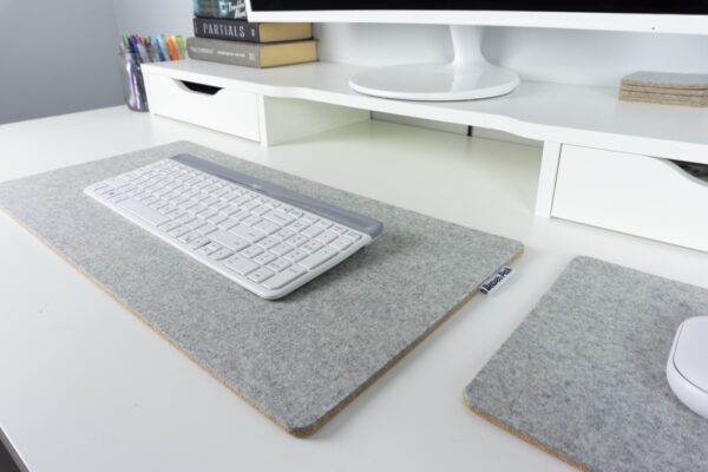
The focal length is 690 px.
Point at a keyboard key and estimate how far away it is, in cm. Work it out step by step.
Location: (143, 211)
Edge pixels: (120, 202), (165, 221)
Size in pixels = √((165 - 120)² + (221 - 202)²) = 49 px
Physical size ≈ 6.0 cm
Depth = focal length × physical size / size in pixels = 690 × 6.0 / 49 = 84.5 cm
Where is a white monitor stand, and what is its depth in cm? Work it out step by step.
Location: (441, 76)
Edge pixels: (351, 86), (513, 71)
Size in pixels = √((513 - 351)² + (86 - 71)²) = 163 px
Physical size ≈ 25.4 cm
Depth = focal length × physical size / size in pixels = 690 × 25.4 / 163 = 107.5 cm
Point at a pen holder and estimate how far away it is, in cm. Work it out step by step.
Location: (132, 83)
Edge pixels: (126, 52), (139, 110)
Size in pixels = √((139 - 126)² + (110 - 52)²) = 59 px
Physical size ≈ 12.7 cm
Depth = focal length × physical size / size in pixels = 690 × 12.7 / 59 = 148.5 cm
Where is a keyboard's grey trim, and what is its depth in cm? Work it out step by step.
Location: (286, 195)
Edge pixels: (172, 157), (382, 230)
Size in pixels = √((382 - 172)² + (230 - 157)²) = 222 px
Physical size ≈ 27.5 cm
Depth = focal length × physical size / size in pixels = 690 × 27.5 / 222 = 85.5 cm
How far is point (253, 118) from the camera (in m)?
1.208
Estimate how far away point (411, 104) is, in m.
0.998
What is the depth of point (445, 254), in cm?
79.2
